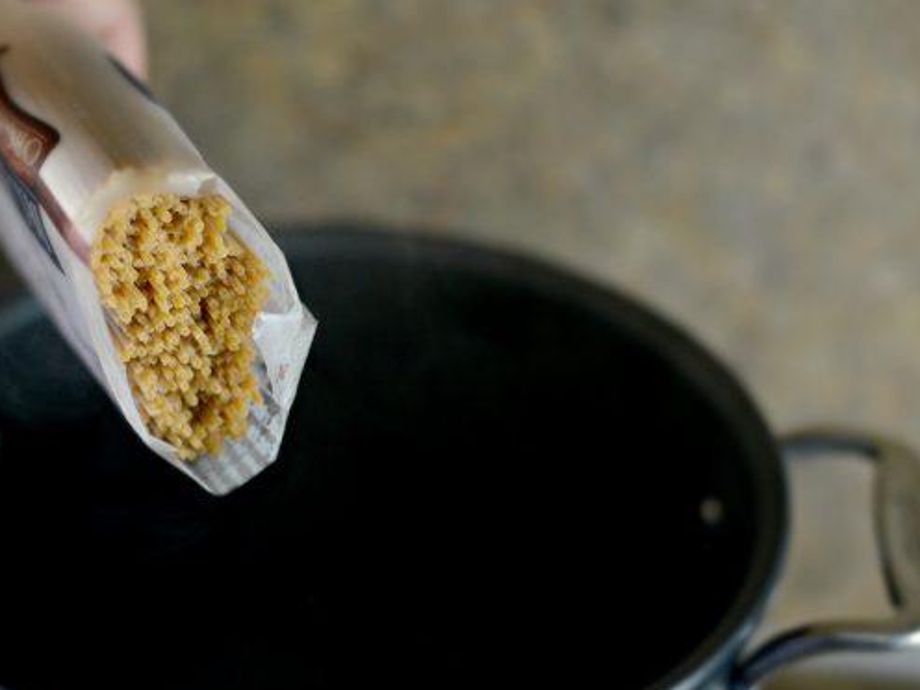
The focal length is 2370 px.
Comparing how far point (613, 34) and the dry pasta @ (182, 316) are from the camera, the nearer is the dry pasta @ (182, 316).
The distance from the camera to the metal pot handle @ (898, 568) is 25.0 inches.
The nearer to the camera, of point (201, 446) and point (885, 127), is point (201, 446).
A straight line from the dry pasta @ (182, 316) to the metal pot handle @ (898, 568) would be 8.6 inches long.
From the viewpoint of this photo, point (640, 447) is 27.7 inches away.
